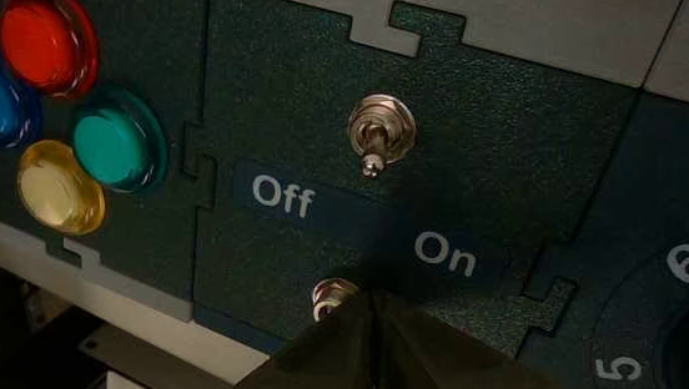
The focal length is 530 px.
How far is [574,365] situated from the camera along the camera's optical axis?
0.135 m

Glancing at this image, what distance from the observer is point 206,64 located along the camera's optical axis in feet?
0.458

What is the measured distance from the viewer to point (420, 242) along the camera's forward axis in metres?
0.137

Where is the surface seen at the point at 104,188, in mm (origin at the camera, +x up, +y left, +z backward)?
(2, 76, -168)

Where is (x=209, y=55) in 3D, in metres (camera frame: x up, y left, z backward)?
(0.036, 0.035, -0.138)

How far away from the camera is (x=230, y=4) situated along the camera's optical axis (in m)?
0.131

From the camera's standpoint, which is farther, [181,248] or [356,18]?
[181,248]

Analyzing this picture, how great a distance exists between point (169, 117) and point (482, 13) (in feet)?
0.289

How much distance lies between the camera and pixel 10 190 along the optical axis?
0.185 m

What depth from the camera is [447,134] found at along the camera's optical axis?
12.4cm

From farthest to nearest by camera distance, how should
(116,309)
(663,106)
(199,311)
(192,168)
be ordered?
1. (116,309)
2. (199,311)
3. (192,168)
4. (663,106)

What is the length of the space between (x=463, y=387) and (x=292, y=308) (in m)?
0.086

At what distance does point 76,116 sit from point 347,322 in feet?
0.328

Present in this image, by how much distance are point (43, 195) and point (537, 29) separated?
0.494ft

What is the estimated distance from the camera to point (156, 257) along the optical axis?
0.564 feet

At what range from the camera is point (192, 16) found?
0.136 m

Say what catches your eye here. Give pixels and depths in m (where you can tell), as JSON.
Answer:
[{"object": "top switch", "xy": [378, 139], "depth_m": 0.125}, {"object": "bottom switch", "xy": [331, 294]}]

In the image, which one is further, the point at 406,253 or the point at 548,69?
the point at 406,253
